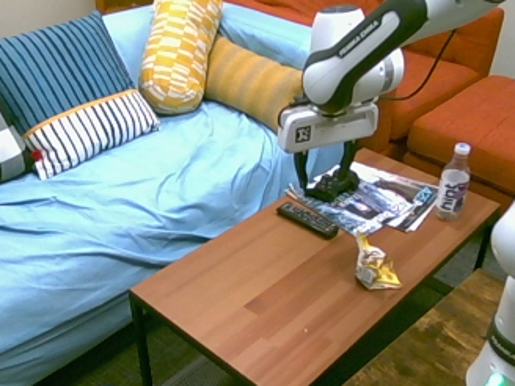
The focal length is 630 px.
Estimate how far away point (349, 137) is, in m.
1.185
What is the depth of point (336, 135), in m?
1.170
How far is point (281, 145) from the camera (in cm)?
114.2
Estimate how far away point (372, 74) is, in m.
0.974
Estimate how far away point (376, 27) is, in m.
0.857
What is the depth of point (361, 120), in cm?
117.5
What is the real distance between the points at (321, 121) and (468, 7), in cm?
38.4
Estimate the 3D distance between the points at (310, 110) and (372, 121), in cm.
13.8
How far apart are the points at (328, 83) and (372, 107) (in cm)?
24.0
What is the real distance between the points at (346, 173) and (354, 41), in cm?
39.0
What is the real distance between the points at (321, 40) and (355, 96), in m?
0.137
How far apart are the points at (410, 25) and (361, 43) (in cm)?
7.9
